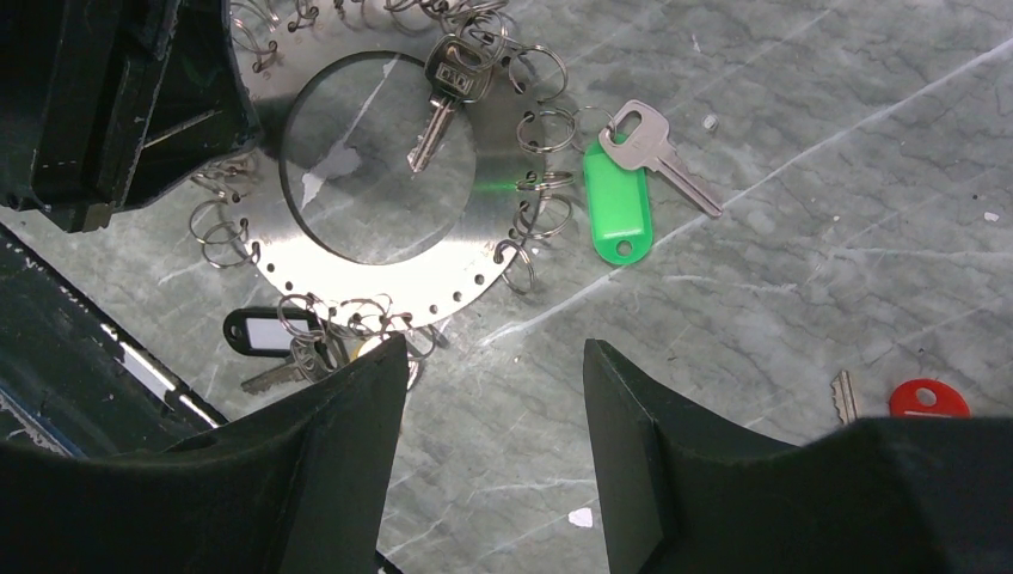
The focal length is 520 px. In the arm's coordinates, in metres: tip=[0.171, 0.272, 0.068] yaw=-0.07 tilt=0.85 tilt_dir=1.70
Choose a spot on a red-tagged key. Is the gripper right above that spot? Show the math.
Red-tagged key: at (926, 397)
Going straight down, the gripper lands at: (533, 325)
Offset right in the picture ~ 0.139 m
Offset up in the picture ~ -0.021 m
Picture right, in the arm's axes = (cos(yaw), sin(yaw)) = (cos(-0.07), sin(-0.07)) = (0.998, -0.070)
Picture up, in the arm's axes = (-sin(yaw), cos(yaw)) = (0.070, 0.998)
Move = offset right * picture right + offset up * picture up = 0.139 * (0.998, -0.070) + (-0.021) * (0.070, 0.998) = (0.137, -0.031) m
New position = tip + move = (0.171, 0.272) + (0.137, -0.031) = (0.308, 0.241) m
Distance to move = sqrt(0.137**2 + (-0.031)**2) = 0.140 m
Lined up (within 0.02 m)? 0.140 >= 0.02, so no
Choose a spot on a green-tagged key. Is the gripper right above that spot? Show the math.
Green-tagged key: at (619, 197)
Going straight down, the gripper lands at: (533, 325)
Offset right in the picture ~ 0.034 m
Offset up in the picture ~ 0.048 m
Picture right, in the arm's axes = (cos(yaw), sin(yaw)) = (cos(-0.07), sin(-0.07)) = (0.998, -0.070)
Picture up, in the arm's axes = (-sin(yaw), cos(yaw)) = (0.070, 0.998)
Move = offset right * picture right + offset up * picture up = 0.034 * (0.998, -0.070) + 0.048 * (0.070, 0.998) = (0.037, 0.046) m
New position = tip + move = (0.171, 0.272) + (0.037, 0.046) = (0.208, 0.318) m
Distance to move = sqrt(0.037**2 + 0.046**2) = 0.059 m
Lined up (within 0.02 m)? 0.059 >= 0.02, so no
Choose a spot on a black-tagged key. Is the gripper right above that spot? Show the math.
Black-tagged key: at (263, 333)
Going straight down, the gripper lands at: (533, 325)
Offset right in the picture ~ -0.119 m
Offset up in the picture ~ -0.006 m
Picture right, in the arm's axes = (cos(yaw), sin(yaw)) = (cos(-0.07), sin(-0.07)) = (0.998, -0.070)
Picture up, in the arm's axes = (-sin(yaw), cos(yaw)) = (0.070, 0.998)
Move = offset right * picture right + offset up * picture up = -0.119 * (0.998, -0.070) + (-0.006) * (0.070, 0.998) = (-0.119, 0.002) m
New position = tip + move = (0.171, 0.272) + (-0.119, 0.002) = (0.052, 0.274) m
Distance to move = sqrt((-0.119)**2 + 0.002**2) = 0.119 m
Lined up (within 0.02 m)? 0.119 >= 0.02, so no
